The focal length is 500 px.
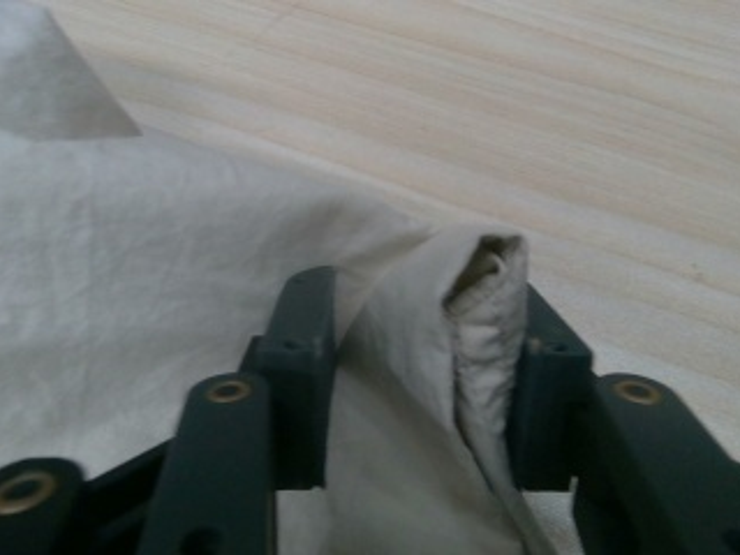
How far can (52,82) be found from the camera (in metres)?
0.128

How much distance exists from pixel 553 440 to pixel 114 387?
7.7 centimetres

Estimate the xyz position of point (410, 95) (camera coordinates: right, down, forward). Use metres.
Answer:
(0.011, -0.050, 0.138)

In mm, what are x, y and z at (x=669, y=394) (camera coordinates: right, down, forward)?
(41, 16, 69)

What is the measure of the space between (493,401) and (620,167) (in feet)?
0.270

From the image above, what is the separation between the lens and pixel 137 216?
0.102m

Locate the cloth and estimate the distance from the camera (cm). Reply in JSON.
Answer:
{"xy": [38, 287], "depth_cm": 9.7}

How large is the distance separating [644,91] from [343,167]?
0.084 metres

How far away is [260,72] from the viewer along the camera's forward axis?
0.143 metres

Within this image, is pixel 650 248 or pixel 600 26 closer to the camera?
pixel 650 248

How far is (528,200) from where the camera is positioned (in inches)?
4.97

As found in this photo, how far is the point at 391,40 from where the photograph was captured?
0.146 meters

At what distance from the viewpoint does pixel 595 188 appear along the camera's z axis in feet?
0.417

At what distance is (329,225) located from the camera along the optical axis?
10.0cm

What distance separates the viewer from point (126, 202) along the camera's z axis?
10.4 cm

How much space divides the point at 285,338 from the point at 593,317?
76 mm

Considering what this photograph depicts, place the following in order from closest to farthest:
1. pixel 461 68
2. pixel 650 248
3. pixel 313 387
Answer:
1. pixel 313 387
2. pixel 650 248
3. pixel 461 68

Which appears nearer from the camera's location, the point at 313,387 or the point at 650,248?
the point at 313,387
